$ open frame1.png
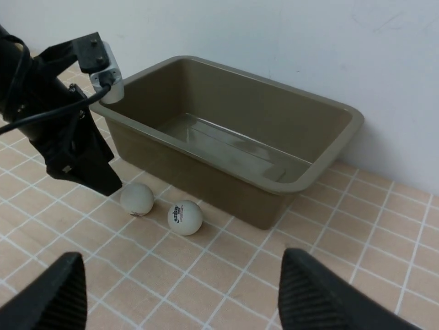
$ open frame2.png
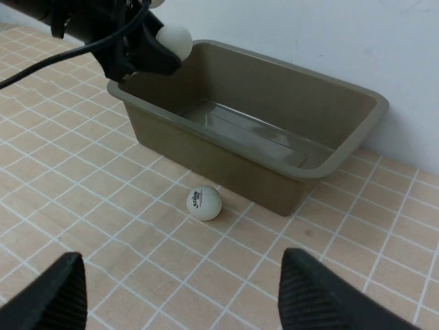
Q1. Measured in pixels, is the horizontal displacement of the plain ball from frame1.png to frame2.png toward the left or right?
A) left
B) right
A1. B

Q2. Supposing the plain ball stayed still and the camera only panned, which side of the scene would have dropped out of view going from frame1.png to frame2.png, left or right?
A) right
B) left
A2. A

